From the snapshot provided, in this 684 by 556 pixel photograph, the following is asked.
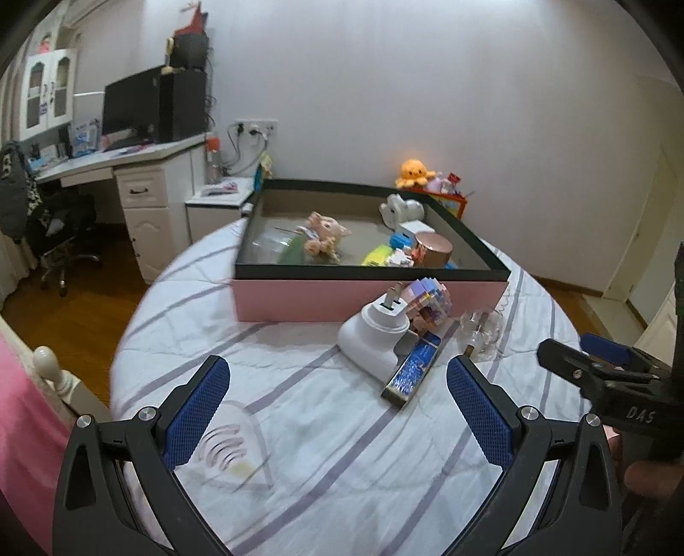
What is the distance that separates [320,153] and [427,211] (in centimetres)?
108.9

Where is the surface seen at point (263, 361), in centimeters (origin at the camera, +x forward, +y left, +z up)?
(19.1, 5.6, -6.2)

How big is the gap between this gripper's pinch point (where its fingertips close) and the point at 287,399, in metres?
0.069

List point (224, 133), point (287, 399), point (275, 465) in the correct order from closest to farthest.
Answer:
1. point (275, 465)
2. point (287, 399)
3. point (224, 133)

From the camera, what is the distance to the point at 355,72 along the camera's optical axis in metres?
1.030

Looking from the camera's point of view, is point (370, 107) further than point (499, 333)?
Yes

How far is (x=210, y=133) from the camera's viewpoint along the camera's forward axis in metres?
1.156

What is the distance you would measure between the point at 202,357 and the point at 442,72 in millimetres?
1566

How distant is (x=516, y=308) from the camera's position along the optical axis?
28.4cm

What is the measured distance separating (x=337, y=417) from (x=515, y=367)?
183 millimetres

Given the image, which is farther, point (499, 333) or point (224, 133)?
point (224, 133)

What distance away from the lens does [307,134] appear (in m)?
1.247

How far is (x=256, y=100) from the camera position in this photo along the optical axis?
112.0 cm

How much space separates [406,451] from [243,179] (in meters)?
1.475

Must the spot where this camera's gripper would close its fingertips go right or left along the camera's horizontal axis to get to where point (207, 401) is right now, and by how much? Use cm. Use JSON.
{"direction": "left", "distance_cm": 4.6}

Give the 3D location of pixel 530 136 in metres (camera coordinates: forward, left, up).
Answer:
(1.115, -1.216, 0.899)

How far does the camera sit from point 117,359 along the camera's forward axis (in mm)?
165

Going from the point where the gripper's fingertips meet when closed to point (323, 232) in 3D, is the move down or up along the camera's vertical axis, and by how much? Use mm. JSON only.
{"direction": "up", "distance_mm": 90}

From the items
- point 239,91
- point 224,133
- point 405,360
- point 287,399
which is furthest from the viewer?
point 224,133

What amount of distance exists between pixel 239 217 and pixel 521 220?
5.831ft

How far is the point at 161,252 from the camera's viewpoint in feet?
3.552

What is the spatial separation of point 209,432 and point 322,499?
0.082m

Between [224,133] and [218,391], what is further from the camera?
[224,133]

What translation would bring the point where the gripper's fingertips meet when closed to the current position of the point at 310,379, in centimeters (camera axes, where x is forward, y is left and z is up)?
(5.5, 1.8, -3.8)

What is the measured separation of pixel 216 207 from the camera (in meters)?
1.102

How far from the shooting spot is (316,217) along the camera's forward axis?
28.7cm

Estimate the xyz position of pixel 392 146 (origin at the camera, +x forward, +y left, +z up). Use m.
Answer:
(1.274, -0.307, 0.730)
